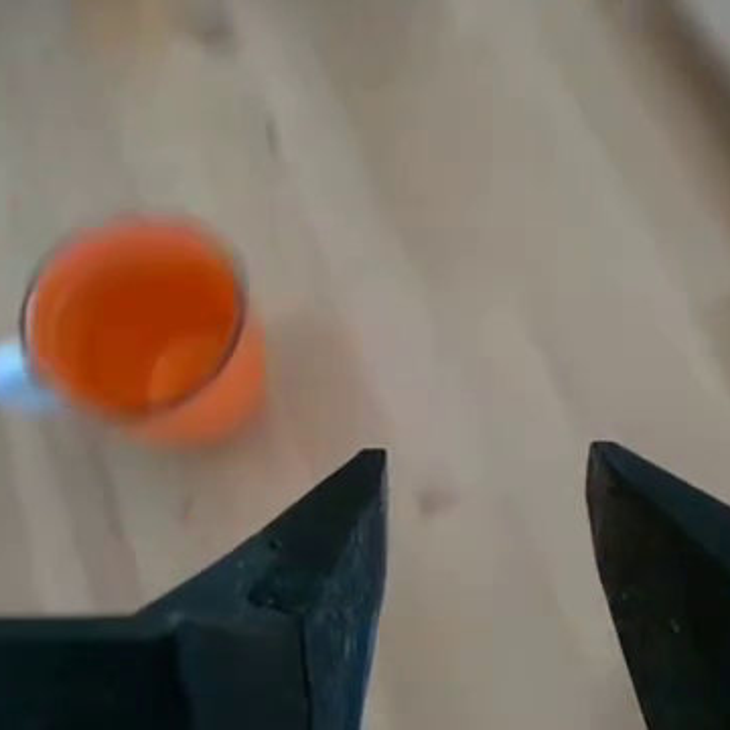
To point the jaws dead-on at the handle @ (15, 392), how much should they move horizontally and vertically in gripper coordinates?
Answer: left 187 mm / down 53 mm
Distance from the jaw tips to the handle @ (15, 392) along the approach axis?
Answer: approx. 162 mm
